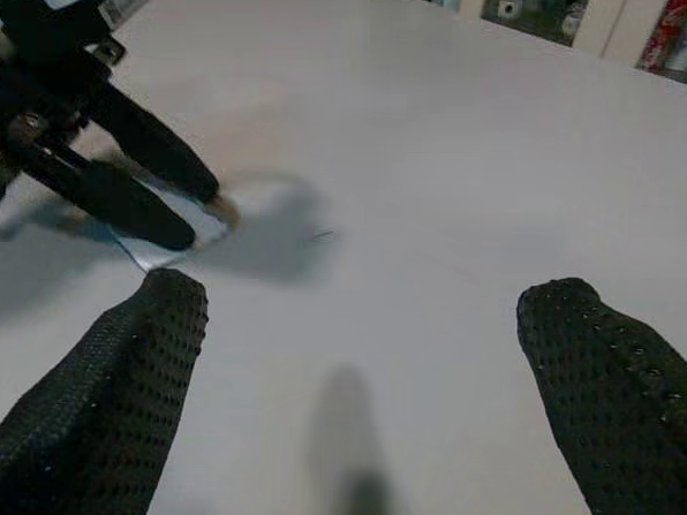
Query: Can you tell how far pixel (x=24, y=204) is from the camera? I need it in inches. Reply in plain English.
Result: Pixel (x=24, y=204) has a depth from the camera of 9.4 in.
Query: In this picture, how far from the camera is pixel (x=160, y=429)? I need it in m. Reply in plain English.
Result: Pixel (x=160, y=429) has a depth from the camera of 0.077 m.
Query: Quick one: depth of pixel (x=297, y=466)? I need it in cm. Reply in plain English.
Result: Looking through the camera, pixel (x=297, y=466) is about 14.5 cm away.
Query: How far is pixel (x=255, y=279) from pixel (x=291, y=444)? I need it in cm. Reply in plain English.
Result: As the crow flies, pixel (x=255, y=279) to pixel (x=291, y=444) is 7.9 cm.
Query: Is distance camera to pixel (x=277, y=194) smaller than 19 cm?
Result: nope
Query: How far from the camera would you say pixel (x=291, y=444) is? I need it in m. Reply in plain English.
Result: The distance from the camera to pixel (x=291, y=444) is 0.150 m.
